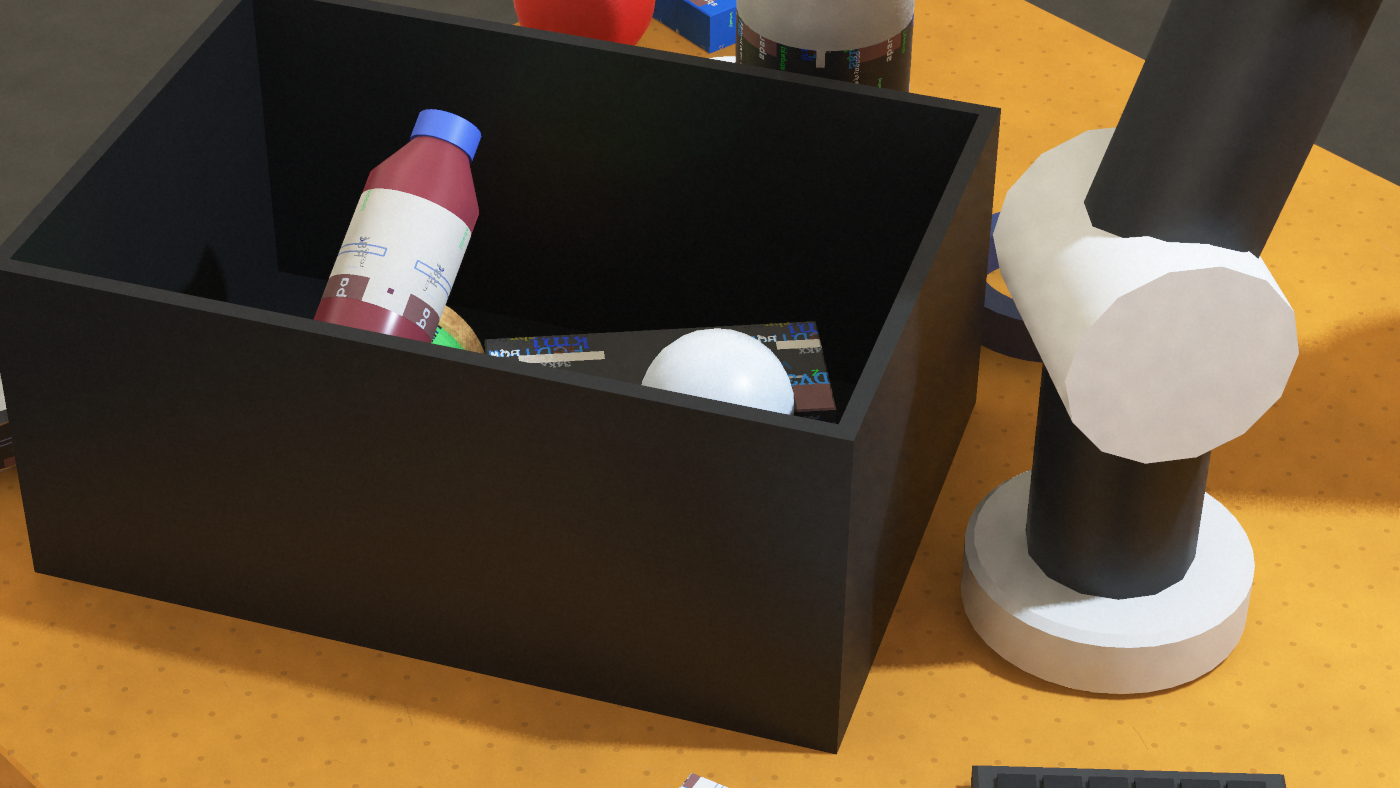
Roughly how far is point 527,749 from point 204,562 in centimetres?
17.3

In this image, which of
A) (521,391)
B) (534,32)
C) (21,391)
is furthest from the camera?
(534,32)

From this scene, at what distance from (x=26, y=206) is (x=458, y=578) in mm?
2069

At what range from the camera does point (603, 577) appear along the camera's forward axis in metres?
1.203

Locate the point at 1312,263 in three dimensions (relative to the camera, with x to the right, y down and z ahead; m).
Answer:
(0.324, -0.069, 1.519)

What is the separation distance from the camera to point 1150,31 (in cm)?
350.6

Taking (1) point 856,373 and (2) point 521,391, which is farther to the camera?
(1) point 856,373

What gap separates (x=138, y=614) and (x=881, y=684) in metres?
0.334

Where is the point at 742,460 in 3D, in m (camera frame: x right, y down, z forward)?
(0.017, 0.026, 1.142)

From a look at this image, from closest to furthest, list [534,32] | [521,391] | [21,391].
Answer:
[521,391] < [21,391] < [534,32]

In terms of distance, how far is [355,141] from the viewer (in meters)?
1.432

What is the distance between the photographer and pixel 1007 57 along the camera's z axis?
168.5 centimetres

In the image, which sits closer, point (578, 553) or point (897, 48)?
point (578, 553)

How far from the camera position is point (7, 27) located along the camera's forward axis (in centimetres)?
348.6

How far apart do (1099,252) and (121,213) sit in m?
0.452

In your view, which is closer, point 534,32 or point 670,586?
point 670,586

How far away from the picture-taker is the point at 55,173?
322.9 cm

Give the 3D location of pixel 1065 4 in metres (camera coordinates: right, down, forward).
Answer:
(0.453, -0.483, 3.557)

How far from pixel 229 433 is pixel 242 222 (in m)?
0.245

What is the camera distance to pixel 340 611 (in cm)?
126.4

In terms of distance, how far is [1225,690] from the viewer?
1.256m

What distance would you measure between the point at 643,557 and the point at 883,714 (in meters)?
0.136

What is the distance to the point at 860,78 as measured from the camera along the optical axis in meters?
1.398
